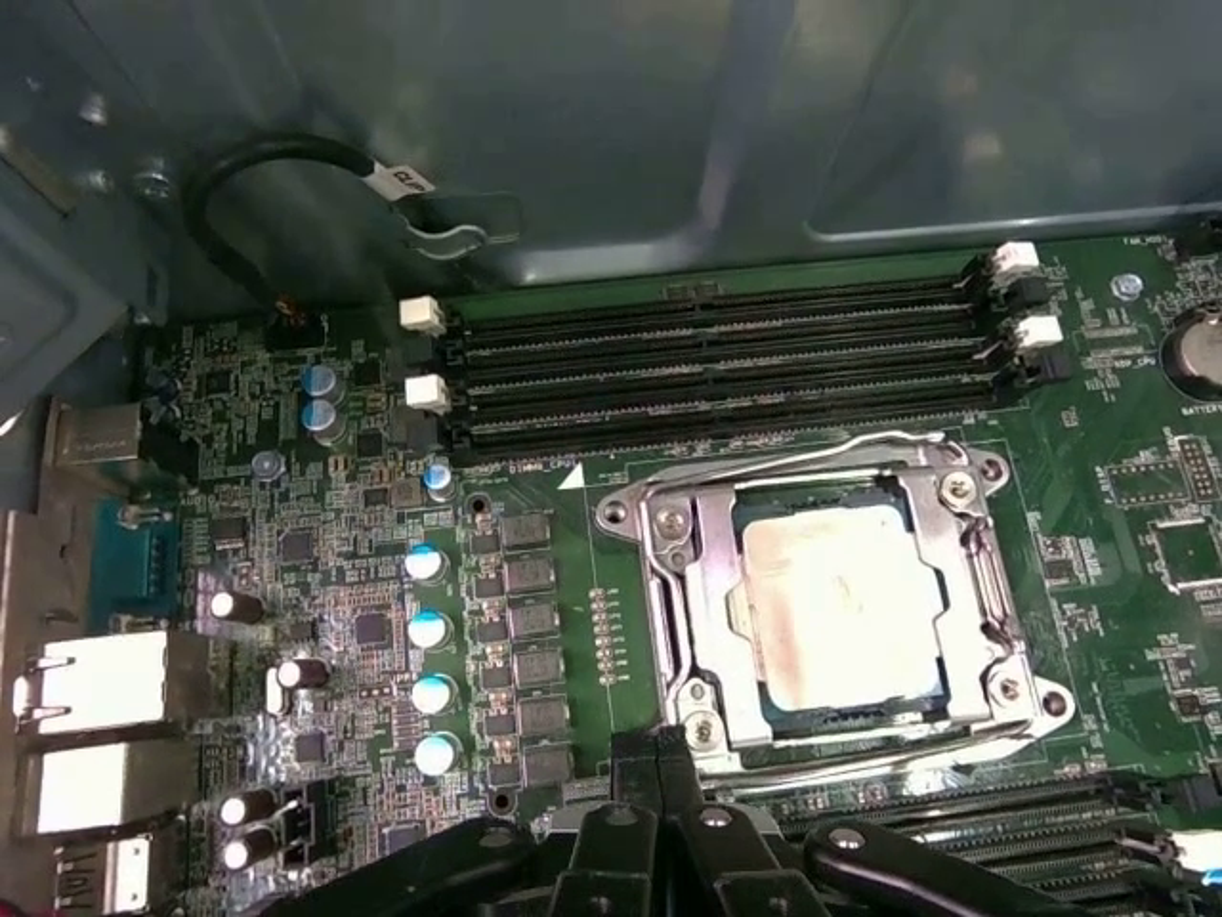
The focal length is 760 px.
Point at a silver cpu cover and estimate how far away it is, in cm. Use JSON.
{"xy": [833, 619], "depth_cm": 16.9}
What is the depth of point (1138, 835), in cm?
15.8
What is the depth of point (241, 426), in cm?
18.5
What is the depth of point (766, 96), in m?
0.15
